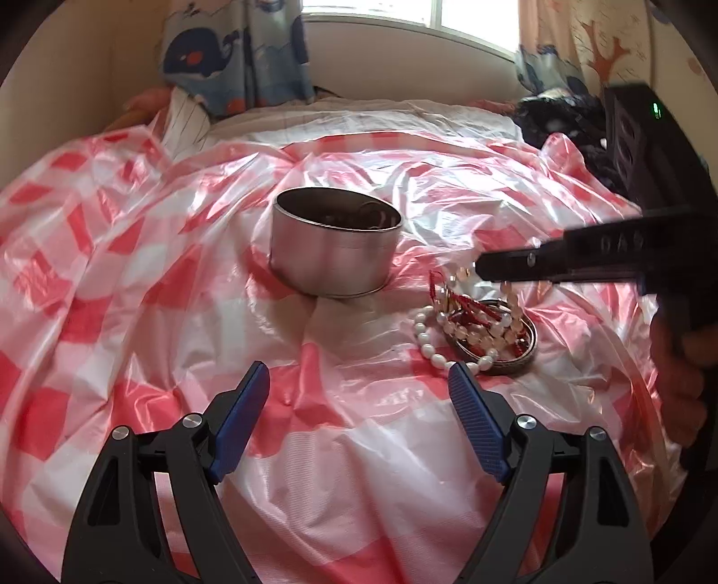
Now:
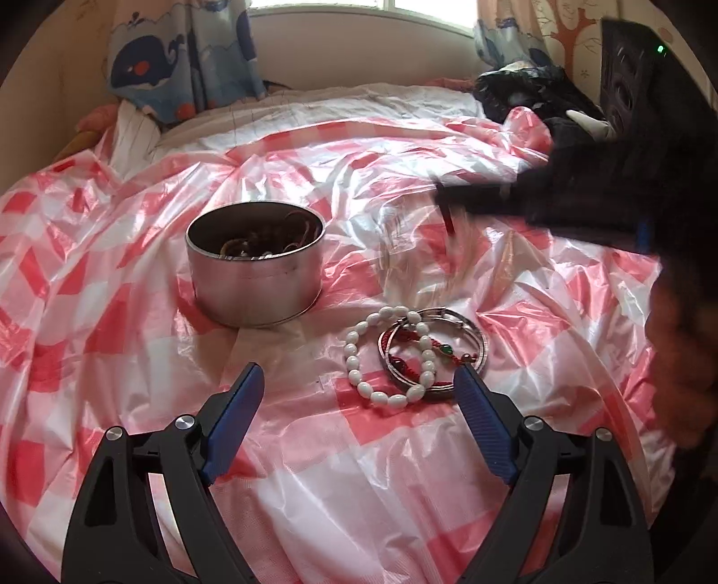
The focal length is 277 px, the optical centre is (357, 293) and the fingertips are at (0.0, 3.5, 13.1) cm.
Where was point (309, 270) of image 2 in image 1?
[387, 252]
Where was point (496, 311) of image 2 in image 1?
[540, 307]
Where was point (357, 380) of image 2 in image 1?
[430, 352]
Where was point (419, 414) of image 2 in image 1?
[486, 382]
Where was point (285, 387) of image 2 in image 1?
[362, 353]
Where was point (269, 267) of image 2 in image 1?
[360, 241]
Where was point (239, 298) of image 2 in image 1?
[326, 266]
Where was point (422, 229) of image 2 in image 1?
[477, 233]
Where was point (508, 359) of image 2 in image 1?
[555, 343]
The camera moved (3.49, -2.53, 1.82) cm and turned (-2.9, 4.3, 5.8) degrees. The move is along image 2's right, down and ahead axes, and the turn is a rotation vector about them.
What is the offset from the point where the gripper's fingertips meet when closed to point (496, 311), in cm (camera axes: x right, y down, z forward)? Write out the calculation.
Same point in image 1: (540, 307)
Lens distortion: significant, but it mostly cancels in the depth
With the camera's turn undone = (540, 307) rotated by (2.9, -4.3, -5.8) degrees = (511, 276)
Parallax in y = 276 - 311 = -35 px
Pixels from centre = 276 - 293 = -17 px
Depth = (focal length · move down - pixels from centre · move ahead) / parallax = (277 · (-2.53) - (-17) · 1.82) / (-35) = (-700.81 - (-30.94)) / (-35) = -669.87 / (-35) = 19.1 cm
Right of the camera ≈ 10.6 cm
Down from the camera ≈ 1.4 cm
From the fingertips = (right, down, depth) - fingertips = (10.6, 1.4, 19.1) - (0.0, 3.5, 13.1) = (10.6, -2.1, 6.0) cm
Would the fingertips close on that exact spot? no
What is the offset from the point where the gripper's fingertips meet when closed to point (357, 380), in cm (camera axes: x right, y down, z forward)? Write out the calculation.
Same point in image 1: (430, 352)
Lens distortion: too large to triangulate
Estimated depth ≈ 14.9 cm
Right of the camera ≈ 0.0 cm
Down from the camera ≈ 4.9 cm
From the fingertips = (right, down, depth) - fingertips = (0.0, 4.9, 14.9) - (0.0, 3.5, 13.1) = (0.0, 1.4, 1.8) cm
Would the fingertips close on that exact spot? no
